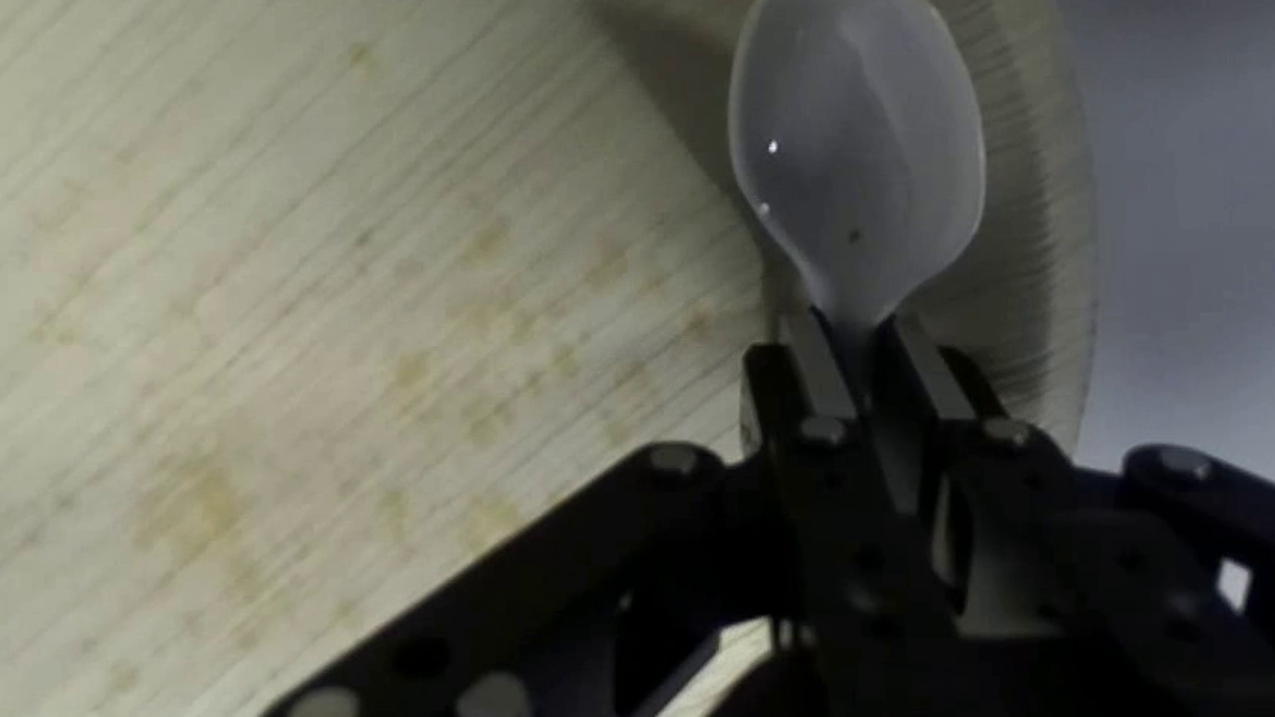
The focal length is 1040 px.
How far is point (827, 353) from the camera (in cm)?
15.2
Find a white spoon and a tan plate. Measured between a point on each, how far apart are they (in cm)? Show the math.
White spoon: at (860, 117), depth: about 16.4 cm
Tan plate: at (269, 138), depth: about 17.6 cm
Difference in the image plane: about 9.8 cm
Depth difference = 17.6 - 16.4 = 1.2 cm
Distance = sqrt(difference in the image plane^2 + depth difference^2) = sqrt(9.8^2 + 1.2^2) = 9.9 cm
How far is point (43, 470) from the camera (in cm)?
18.5
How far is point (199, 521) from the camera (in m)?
0.185
